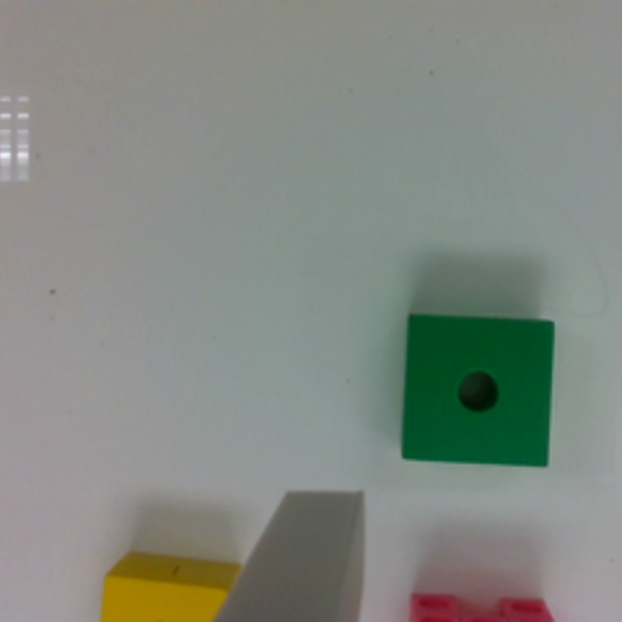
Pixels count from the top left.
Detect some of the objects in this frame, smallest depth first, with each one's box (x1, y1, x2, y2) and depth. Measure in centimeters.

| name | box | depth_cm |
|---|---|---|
| yellow block | [101, 552, 241, 622] | 32.5 |
| green block | [402, 316, 555, 466] | 33.8 |

